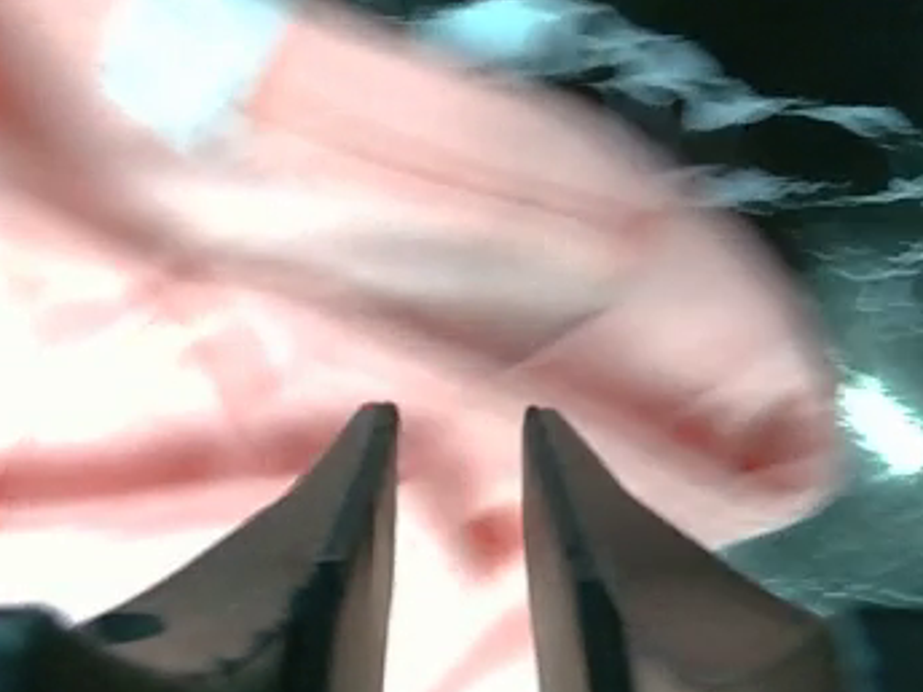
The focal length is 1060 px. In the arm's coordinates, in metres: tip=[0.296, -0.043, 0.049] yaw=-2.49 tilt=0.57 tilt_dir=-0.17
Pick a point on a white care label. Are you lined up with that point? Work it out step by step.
White care label: at (194, 33)
Spot straight below the gripper: (540, 324)
Offset right in the image ≈ -0.058 m
Offset up in the image ≈ 0.046 m
Image right, in the arm's axes = (cos(yaw), sin(yaw)) = (cos(-2.49), sin(-2.49)) = (-0.795, -0.606)
Image up, in the arm's axes = (-sin(yaw), cos(yaw)) = (0.606, -0.795)
Move = offset right * image right + offset up * image up = -0.058 * (-0.795, -0.606) + 0.046 * (0.606, -0.795) = (0.074, -0.001) m
Goal = tip + move = (0.296, -0.043) + (0.074, -0.001) = (0.370, -0.044) m
Length of the move = sqrt(0.074^2 + (-0.001)^2) = 0.074 m
Lined up (within 0.02 m)? 0.074 >= 0.02, so no
